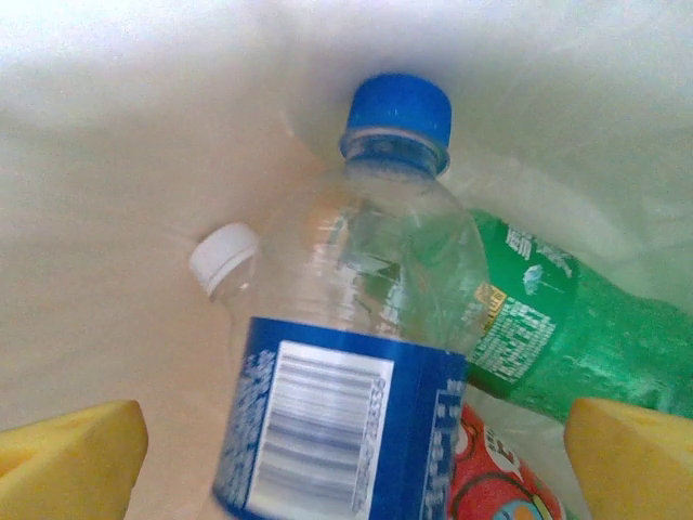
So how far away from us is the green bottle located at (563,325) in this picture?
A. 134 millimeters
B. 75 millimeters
A
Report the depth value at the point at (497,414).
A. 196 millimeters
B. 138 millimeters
A
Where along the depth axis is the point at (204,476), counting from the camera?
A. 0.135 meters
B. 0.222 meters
B
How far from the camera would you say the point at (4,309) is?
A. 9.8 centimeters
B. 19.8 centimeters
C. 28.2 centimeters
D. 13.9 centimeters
B
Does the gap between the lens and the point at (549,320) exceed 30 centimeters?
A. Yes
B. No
B
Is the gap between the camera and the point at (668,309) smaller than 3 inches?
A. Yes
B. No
B
